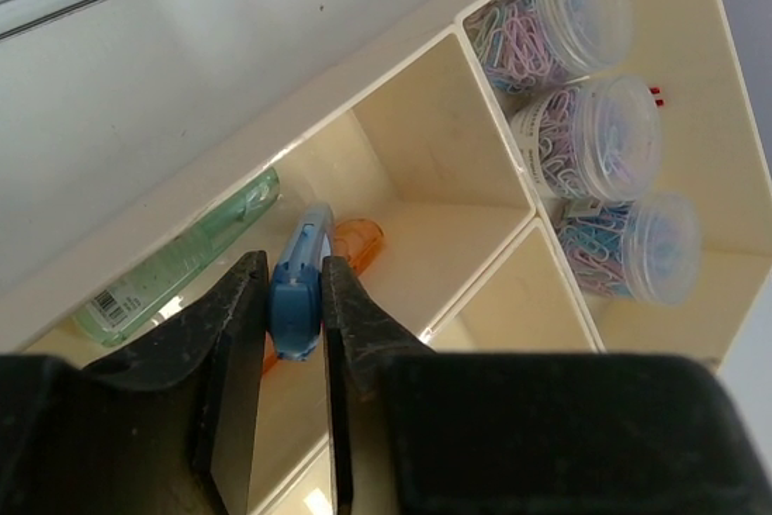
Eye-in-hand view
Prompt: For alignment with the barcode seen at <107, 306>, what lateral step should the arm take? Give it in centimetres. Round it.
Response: It comes to 6 centimetres left.

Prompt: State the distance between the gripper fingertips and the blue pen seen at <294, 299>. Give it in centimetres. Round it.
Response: That's about 2 centimetres.

